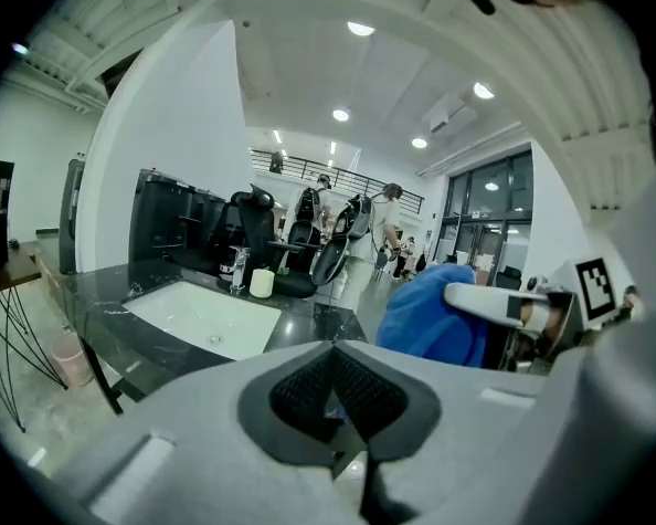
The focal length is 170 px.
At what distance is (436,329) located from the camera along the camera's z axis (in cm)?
14.2

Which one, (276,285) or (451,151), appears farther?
(451,151)

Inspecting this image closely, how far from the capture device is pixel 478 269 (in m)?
3.681

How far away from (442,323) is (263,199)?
4.803 ft

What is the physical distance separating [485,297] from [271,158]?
23.469ft

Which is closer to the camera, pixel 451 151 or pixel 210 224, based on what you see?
pixel 210 224

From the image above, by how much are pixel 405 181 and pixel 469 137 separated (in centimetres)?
295.4

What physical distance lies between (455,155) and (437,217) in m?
2.248

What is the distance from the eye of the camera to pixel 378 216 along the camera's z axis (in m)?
1.323

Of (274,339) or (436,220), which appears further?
(436,220)

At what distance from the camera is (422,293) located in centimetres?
16.5

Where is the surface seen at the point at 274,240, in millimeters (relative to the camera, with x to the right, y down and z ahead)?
(-503, -207, 1521)

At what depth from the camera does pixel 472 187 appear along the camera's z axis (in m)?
4.245

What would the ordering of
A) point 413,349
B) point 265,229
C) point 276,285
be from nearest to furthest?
point 413,349 < point 276,285 < point 265,229

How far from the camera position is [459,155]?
3.958m

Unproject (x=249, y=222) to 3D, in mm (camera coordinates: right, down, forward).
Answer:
(-584, -294, 1156)

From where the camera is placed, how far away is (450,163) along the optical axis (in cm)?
453.6

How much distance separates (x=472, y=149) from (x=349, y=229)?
18.697ft

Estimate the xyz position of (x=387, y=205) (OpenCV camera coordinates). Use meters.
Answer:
(0.493, -0.484, 1.308)

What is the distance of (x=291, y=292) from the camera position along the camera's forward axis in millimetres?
1102

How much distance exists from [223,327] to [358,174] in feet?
21.929

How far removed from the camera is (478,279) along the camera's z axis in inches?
141.65

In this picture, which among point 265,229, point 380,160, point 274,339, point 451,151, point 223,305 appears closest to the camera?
point 274,339
